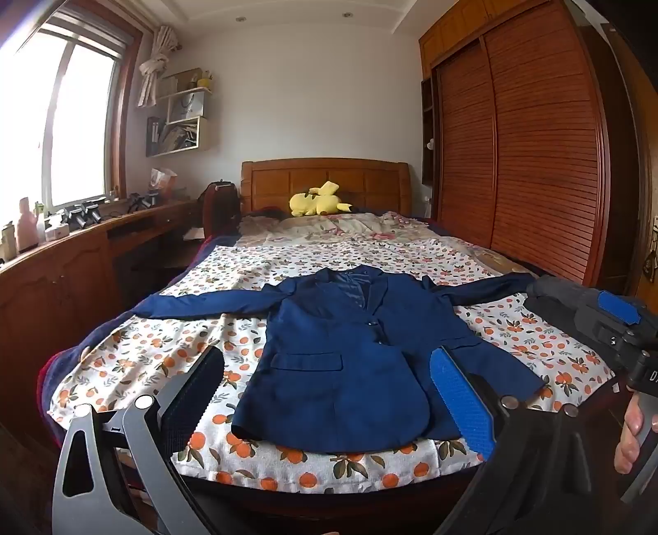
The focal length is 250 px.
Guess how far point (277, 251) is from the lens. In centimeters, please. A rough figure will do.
Roughly 125 cm from the viewpoint.

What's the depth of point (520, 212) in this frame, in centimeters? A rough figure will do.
About 95 cm.

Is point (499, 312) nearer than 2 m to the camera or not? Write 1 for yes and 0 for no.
1

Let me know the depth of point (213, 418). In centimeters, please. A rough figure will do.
Its depth is about 30 cm.

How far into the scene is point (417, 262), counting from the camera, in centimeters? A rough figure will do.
Point (417, 262) sits about 106 cm away.

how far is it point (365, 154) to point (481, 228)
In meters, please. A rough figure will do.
1.29 m

